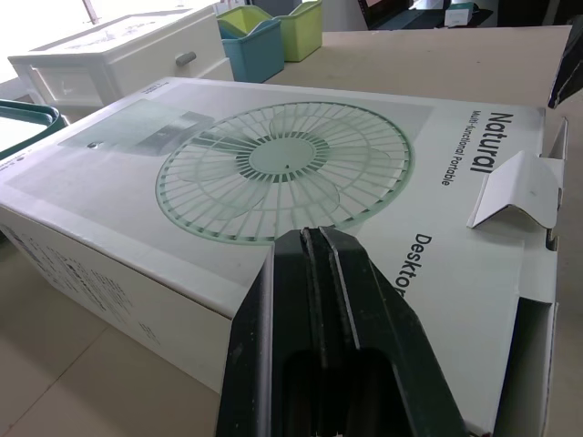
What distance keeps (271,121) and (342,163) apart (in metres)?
0.054

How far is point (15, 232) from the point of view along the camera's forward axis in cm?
17.6

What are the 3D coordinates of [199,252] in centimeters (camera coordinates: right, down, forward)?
(-2.9, 1.1, 11.5)

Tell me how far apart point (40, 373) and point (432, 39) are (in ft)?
1.861

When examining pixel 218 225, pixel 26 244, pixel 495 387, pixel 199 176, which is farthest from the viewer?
pixel 26 244

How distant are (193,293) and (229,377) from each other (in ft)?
0.157

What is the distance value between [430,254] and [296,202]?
0.159ft

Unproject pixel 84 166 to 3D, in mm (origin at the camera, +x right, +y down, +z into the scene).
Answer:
(-99, -24, 170)

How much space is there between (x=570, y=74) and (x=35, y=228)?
0.236 m

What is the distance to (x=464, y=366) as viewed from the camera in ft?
0.256

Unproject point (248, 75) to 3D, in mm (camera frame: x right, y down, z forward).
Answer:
(-52, -171, 433)

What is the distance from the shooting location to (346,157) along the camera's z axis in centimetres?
14.6

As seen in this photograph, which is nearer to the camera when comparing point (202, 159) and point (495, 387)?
point (495, 387)

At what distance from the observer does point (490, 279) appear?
95 mm

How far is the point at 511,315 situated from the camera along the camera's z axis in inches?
3.39

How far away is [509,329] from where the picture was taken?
0.084 metres

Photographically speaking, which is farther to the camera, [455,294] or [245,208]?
[245,208]

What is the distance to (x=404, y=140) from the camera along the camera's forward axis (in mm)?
151

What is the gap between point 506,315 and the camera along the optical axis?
0.283ft

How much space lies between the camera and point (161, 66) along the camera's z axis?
0.320 metres

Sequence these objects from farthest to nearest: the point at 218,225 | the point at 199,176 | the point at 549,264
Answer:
the point at 199,176, the point at 218,225, the point at 549,264

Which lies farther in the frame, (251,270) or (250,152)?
(250,152)

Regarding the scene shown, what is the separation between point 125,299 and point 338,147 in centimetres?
10.9
